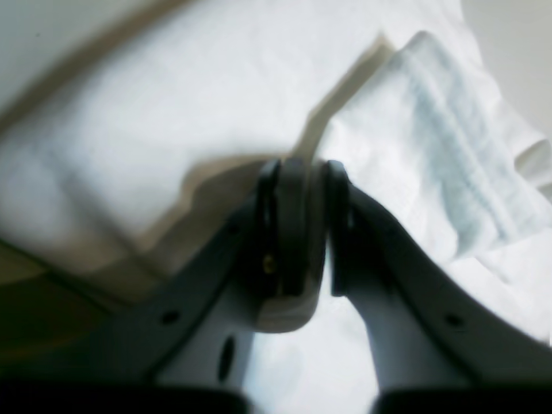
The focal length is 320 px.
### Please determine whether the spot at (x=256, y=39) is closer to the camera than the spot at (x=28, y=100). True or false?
false

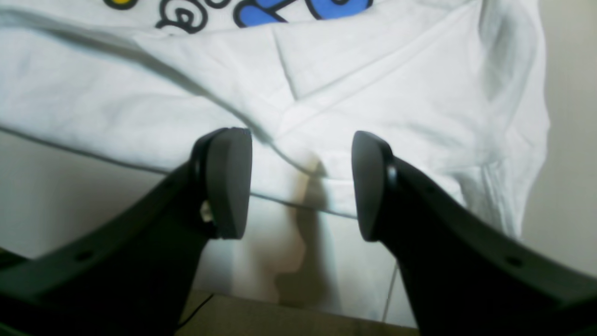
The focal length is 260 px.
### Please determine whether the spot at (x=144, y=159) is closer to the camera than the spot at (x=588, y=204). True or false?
true

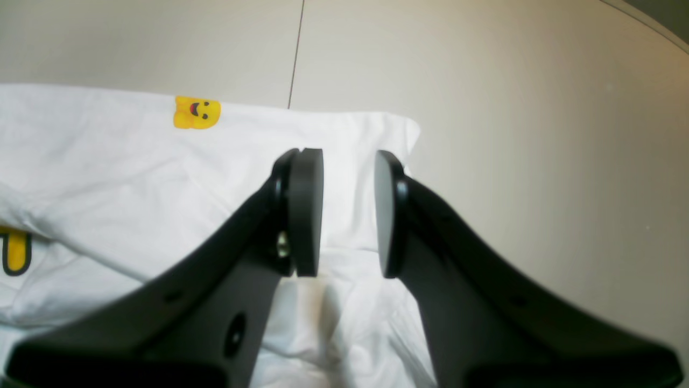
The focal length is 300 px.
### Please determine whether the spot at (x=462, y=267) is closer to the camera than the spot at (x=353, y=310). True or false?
true

